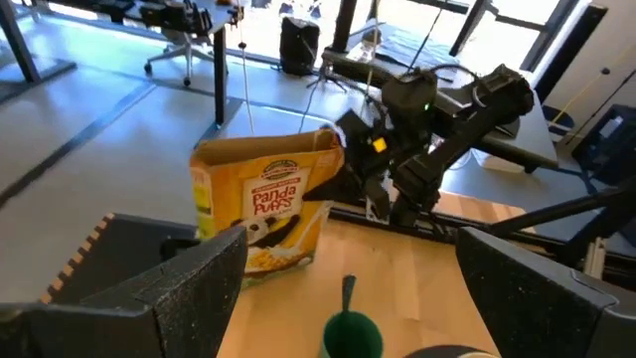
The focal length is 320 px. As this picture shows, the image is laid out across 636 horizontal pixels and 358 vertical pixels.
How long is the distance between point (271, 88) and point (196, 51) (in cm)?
70.5

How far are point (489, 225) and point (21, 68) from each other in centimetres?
297.2

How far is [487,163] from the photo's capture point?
99.54 inches

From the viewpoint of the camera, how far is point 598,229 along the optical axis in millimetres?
619

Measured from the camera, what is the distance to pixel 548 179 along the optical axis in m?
2.555

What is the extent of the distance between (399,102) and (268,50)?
10.208 feet

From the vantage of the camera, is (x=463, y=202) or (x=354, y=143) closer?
(x=354, y=143)

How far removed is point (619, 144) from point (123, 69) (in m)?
4.020

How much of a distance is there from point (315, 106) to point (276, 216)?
7.896 feet

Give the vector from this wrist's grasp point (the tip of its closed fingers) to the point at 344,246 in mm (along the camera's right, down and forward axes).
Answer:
(36, 106, 523)

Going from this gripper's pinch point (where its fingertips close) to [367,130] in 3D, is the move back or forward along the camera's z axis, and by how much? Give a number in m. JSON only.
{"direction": "forward", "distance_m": 0.315}

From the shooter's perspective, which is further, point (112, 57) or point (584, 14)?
point (112, 57)

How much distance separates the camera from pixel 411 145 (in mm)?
479

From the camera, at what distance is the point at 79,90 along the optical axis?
230.3 centimetres

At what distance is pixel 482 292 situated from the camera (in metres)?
0.092

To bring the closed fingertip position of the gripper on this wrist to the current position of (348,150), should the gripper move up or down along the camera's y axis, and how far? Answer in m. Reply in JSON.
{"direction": "up", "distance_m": 0.063}

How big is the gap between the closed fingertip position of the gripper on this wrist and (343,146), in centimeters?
33.9

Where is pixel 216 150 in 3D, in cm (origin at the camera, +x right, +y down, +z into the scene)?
(-12.1, -3.6, 37.0)

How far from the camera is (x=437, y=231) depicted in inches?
26.93

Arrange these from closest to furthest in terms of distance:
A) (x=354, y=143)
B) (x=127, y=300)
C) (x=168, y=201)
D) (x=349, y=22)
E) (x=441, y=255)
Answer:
(x=127, y=300)
(x=354, y=143)
(x=441, y=255)
(x=349, y=22)
(x=168, y=201)

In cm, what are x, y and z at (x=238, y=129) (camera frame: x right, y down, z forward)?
(-59.5, -37.6, 230.8)

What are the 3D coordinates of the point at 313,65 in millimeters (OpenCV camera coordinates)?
(-71, -1117, 3065)

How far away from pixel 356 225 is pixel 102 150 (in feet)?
6.122

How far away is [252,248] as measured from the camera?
47.9cm

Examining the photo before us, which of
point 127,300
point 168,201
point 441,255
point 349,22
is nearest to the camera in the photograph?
point 127,300

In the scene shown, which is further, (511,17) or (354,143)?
(511,17)

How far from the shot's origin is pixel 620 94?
2739 millimetres
